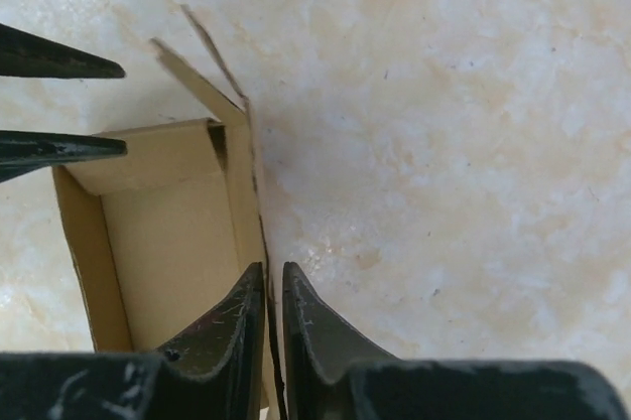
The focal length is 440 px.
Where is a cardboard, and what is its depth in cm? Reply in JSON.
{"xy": [158, 204], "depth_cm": 29.8}
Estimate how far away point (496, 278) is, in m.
0.315
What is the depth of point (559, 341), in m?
0.326
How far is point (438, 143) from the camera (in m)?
0.294
